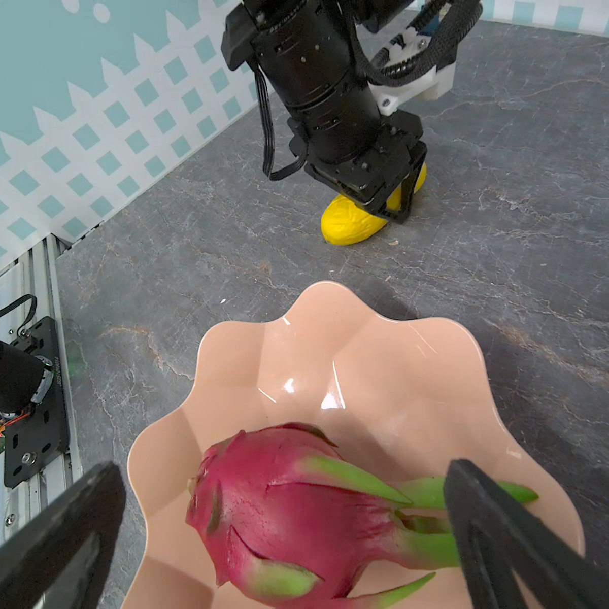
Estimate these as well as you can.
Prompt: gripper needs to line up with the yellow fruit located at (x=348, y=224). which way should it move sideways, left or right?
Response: right

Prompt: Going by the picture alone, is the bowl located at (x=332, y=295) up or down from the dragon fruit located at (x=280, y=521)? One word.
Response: up

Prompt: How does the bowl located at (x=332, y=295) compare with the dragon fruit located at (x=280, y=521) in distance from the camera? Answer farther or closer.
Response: farther

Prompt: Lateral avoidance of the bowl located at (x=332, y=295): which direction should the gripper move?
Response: left

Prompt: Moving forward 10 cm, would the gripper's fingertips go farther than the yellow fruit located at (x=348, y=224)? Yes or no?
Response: no

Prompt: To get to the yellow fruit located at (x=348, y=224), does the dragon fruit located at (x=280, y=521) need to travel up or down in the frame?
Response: up

